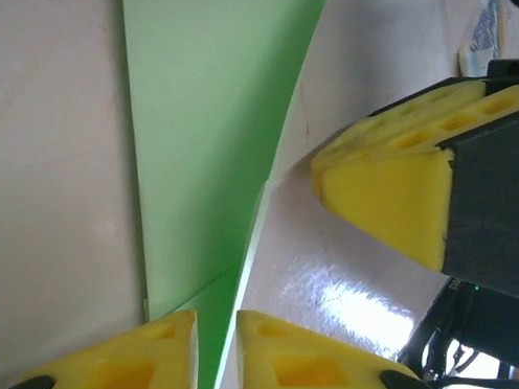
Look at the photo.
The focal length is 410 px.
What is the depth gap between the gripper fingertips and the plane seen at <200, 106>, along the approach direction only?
4.4 cm
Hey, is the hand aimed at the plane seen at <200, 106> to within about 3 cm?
No
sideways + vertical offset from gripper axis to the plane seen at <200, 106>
Left 0.5 cm; up 4.0 cm
